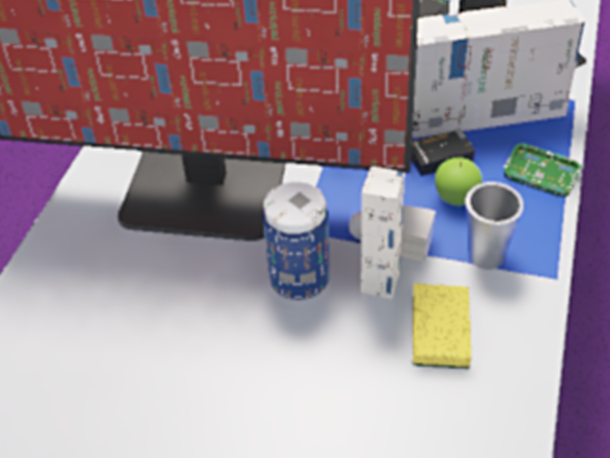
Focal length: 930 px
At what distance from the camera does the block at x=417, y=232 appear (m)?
About 1.22 metres.
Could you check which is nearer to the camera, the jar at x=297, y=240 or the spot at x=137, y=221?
Going with the jar at x=297, y=240.
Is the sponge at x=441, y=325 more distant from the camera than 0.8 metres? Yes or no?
Yes
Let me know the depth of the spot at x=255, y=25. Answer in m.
Close to 1.09 metres.
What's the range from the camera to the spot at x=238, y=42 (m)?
Maybe 1.12 metres.
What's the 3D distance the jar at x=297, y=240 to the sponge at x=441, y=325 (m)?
Roughly 0.21 metres.
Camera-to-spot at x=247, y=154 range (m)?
Looks like 1.27 metres.
